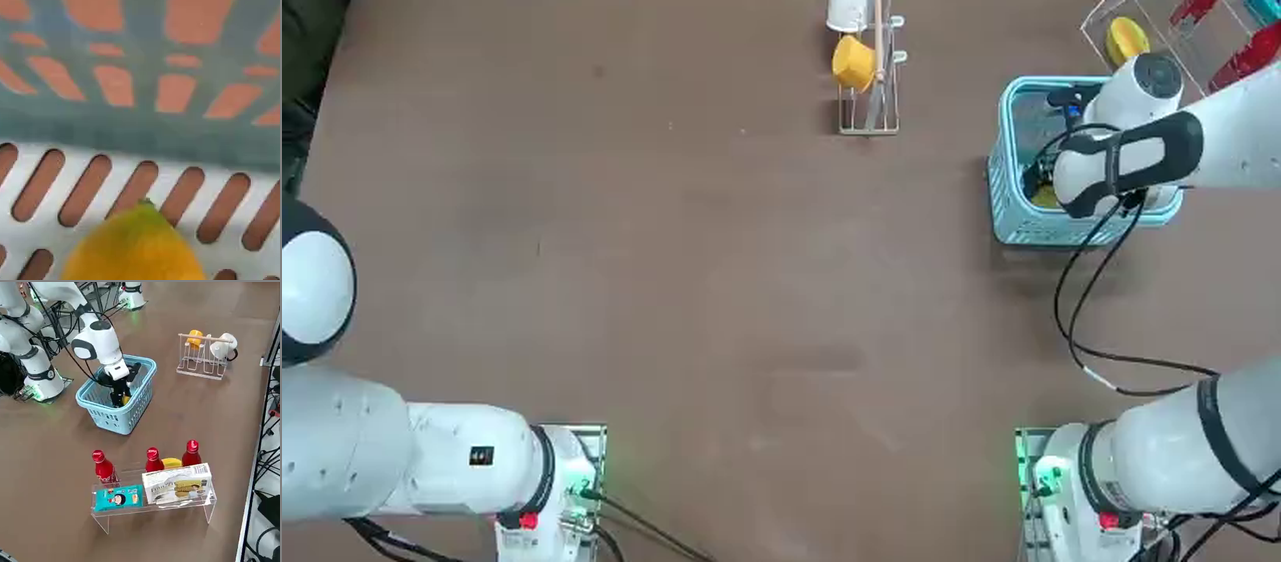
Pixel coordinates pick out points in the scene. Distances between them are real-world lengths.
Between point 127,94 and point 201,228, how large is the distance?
3.02 inches

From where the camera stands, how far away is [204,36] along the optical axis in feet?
0.278

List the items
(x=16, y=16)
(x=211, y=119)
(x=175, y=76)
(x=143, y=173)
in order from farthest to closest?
1. (x=143, y=173)
2. (x=211, y=119)
3. (x=175, y=76)
4. (x=16, y=16)

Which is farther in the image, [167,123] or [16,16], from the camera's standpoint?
[167,123]

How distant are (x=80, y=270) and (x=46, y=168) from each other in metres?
0.070

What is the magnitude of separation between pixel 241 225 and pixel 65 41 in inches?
4.79

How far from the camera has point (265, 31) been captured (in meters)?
0.079

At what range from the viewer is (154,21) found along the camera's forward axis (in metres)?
0.082

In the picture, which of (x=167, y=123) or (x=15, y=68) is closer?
(x=15, y=68)

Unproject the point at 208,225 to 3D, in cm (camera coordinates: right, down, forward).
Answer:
(3.2, 4.0, 17.9)

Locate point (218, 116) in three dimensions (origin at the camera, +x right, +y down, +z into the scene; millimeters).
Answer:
(31, -9, 156)

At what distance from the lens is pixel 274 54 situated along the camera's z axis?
0.289 ft

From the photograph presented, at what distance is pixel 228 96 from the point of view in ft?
0.411

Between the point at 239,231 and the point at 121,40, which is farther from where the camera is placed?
the point at 239,231

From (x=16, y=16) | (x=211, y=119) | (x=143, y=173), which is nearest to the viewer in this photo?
(x=16, y=16)

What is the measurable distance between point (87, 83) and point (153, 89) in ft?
0.073

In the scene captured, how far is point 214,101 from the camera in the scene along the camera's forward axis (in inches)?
5.29

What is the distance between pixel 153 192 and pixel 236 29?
11.2 centimetres

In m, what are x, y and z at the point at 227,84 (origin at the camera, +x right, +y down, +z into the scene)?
(0.025, -0.016, 0.114)

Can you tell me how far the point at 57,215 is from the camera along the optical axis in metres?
0.182

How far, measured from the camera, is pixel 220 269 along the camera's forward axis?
0.582ft

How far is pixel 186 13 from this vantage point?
3.00 inches
